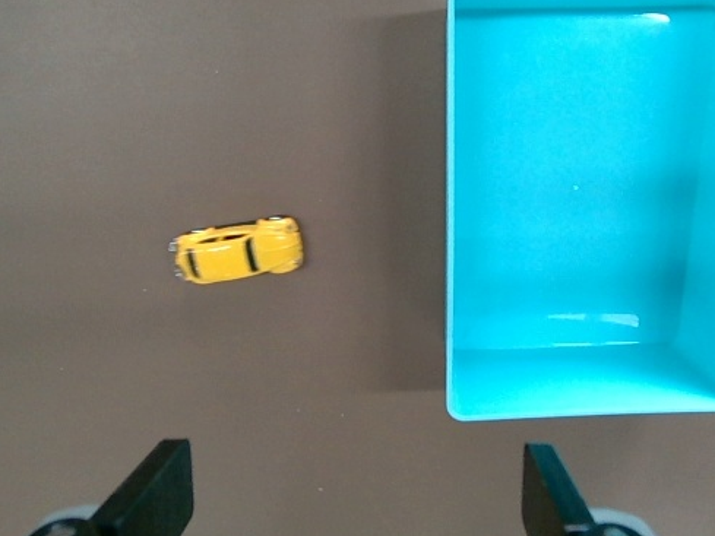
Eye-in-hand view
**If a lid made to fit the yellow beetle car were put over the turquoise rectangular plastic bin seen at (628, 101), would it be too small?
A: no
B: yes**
B

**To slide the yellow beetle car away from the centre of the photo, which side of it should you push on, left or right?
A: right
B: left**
A

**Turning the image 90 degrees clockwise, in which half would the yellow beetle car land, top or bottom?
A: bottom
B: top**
B

